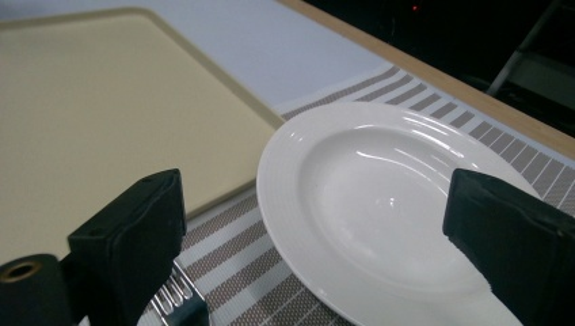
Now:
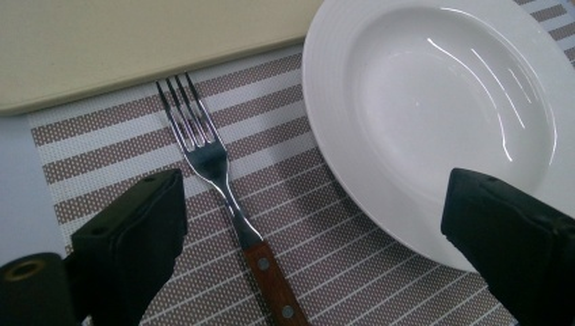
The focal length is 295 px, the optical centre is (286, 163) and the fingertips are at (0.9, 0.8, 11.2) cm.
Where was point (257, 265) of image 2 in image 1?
out of view
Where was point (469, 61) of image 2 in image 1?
[400, 158]
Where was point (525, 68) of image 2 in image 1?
[445, 152]
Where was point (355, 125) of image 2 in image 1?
[322, 240]
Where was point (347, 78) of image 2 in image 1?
[302, 200]
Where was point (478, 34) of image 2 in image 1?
[395, 138]
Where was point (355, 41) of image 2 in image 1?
[300, 169]
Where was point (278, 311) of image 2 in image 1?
out of view
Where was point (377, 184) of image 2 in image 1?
[359, 290]
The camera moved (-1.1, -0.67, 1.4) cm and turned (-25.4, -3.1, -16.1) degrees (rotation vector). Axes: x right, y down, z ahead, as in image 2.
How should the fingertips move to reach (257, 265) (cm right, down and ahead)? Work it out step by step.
In image 1: out of view, so can't triangulate
Depth by eye ~ 15.9 cm
Right of the camera = (x - centre x) * depth / focal length = (257 - 286) * 15.9 / 295 = -1.6 cm
Down from the camera = (y - centre y) * depth / focal length = (265 - 163) * 15.9 / 295 = 5.5 cm
Offset = (right, down, depth) - fingertips = (-1.6, 5.5, 15.9) - (0.9, 0.8, 11.2) = (-2.5, 4.7, 4.7) cm
Is that point where the fingertips would close? no
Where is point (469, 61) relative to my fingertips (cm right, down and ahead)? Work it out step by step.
In image 1: (400, 158)
Lens distortion: small
Without the rotation = (400, 158) rotated by (25.4, 3.1, 16.1) degrees = (446, 57)
Shift in x = 446 - 469 = -23 px
Pixels from centre = 446 - 286 = 160 px
Depth = (focal length * move right - pixels from centre * move ahead) / shift = (295 * (-1.1) - 160 * 1.4) / (-23) = (-324.5 - 224) / (-23) = -548.5 / (-23) = 23.8 cm
Right of the camera ~ 15.0 cm
Down from the camera ~ -8.3 cm
Offset = (right, down, depth) - fingertips = (15.0, -8.3, 23.8) - (0.9, 0.8, 11.2) = (14.1, -9.1, 12.6) cm
Is that point where the fingertips would close? no
